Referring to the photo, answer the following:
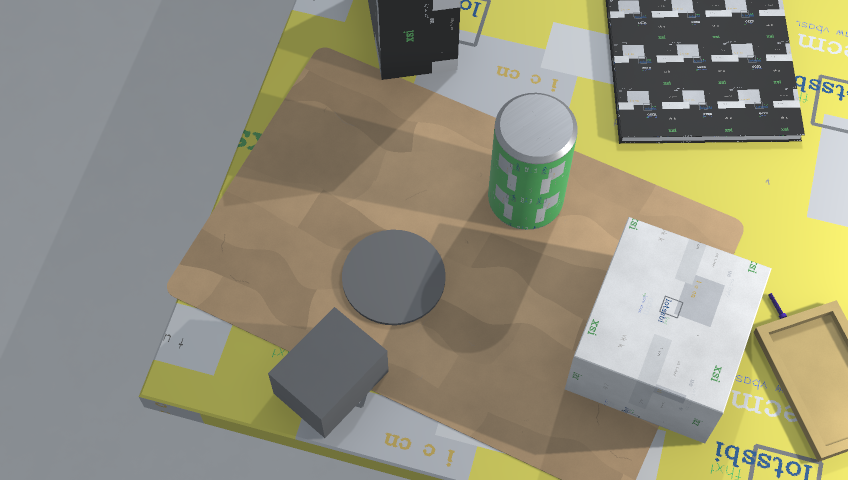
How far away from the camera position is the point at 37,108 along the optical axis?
2330 millimetres

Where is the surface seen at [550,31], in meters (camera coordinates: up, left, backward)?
(0.195, -0.118, -1.259)

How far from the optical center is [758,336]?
111.5 centimetres

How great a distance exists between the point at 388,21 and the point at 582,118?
0.656 ft

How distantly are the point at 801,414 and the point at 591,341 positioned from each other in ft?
0.618

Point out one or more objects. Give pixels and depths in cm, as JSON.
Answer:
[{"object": "can", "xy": [531, 160], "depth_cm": 105.8}, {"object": "box", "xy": [668, 330], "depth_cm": 104.4}]

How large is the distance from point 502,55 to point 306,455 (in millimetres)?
981

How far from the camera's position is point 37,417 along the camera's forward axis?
2.080 meters

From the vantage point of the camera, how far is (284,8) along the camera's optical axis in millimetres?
2427

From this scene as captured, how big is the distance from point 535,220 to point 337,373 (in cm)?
22.2

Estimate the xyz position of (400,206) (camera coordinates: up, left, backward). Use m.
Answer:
(0.029, 0.020, -1.175)

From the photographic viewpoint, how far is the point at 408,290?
3.721 feet

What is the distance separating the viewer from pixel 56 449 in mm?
2057

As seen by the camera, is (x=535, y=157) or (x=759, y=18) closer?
(x=535, y=157)

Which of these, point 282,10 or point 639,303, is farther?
point 282,10

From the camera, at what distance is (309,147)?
120.1cm

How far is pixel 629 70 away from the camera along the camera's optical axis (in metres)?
1.226

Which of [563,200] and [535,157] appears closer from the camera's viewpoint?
[535,157]
